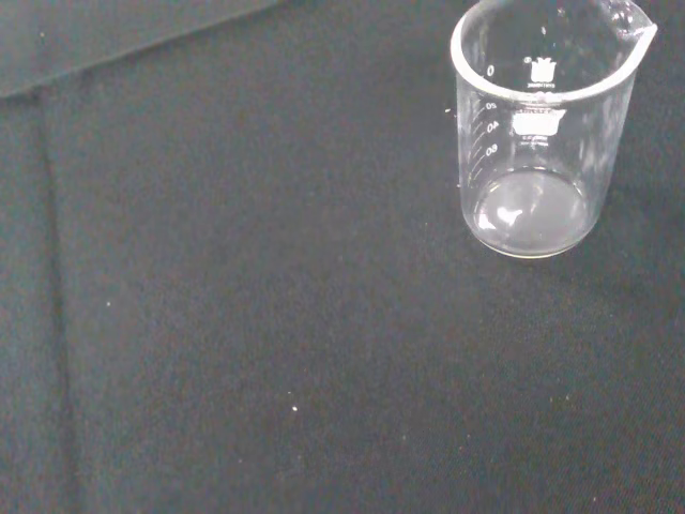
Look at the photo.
Prompt: Find the real distance, not the image one, between the surface at <133, 63> and the surface at <210, 137>. Measure in centimetres.
Response: 8.2

Prompt: Find the real distance, not the image one, between the surface at <354, 388> and the surface at <245, 424>. Measure in centimetres.
Response: 3.9

Prompt: Find the real distance, not the image one, between the surface at <571, 164> and the surface at <462, 469>. Measure in centimetres.
Response: 10.3

Prompt: From where the camera stands, is the surface at <133, 63> or the surface at <245, 424> closer?
Response: surface at <245, 424>

Prompt: Along the viewing direction, how far away is the surface at <571, 164>? Measure in centimetres.
Response: 21.3

Prompt: Which is the more distant of the surface at <210, 137> and the surface at <462, 469>?
Response: surface at <210, 137>

